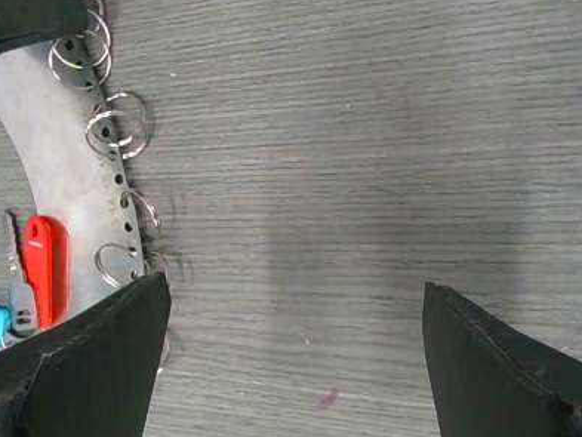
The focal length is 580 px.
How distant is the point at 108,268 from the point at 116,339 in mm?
131

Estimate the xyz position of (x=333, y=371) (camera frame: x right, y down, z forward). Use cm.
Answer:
(1.5, 5.4, 20.5)

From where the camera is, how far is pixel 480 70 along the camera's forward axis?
180mm

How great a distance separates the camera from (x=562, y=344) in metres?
0.177

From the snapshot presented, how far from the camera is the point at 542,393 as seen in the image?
0.077 meters

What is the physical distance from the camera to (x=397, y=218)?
0.193 metres

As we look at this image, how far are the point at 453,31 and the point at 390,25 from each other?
0.021 metres

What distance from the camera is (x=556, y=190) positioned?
0.175m

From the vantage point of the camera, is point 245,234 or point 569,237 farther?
point 245,234

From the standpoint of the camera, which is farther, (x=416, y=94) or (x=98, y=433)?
(x=416, y=94)

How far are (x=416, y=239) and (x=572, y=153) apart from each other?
0.054m

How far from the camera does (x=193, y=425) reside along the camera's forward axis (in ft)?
0.750

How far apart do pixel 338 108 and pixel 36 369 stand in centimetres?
13.8

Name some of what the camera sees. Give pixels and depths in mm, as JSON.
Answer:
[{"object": "red key", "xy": [43, 264], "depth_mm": 242}]

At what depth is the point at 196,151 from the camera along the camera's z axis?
0.219m

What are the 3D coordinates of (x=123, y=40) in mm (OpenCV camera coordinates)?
(-65, -69, 227)

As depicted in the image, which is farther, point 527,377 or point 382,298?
point 382,298

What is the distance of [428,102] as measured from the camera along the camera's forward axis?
0.613ft
